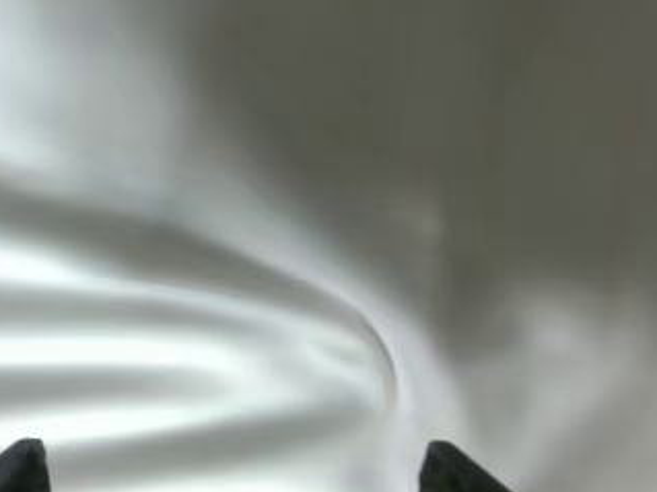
quick q: point (x=480, y=408) farther from cam than point (x=124, y=134)? True or false? True.
Point (x=546, y=482) is further than point (x=365, y=48) by how much? Reply in plain English. My estimate is 3.0 cm.
Looking at this photo, what's the depth of point (x=33, y=429)? Reply in plain English. That's 13.4 cm.
Work out how far point (x=485, y=239) is from the camera's viewpoint. Reply in plain English. 12.3 cm, roughly.
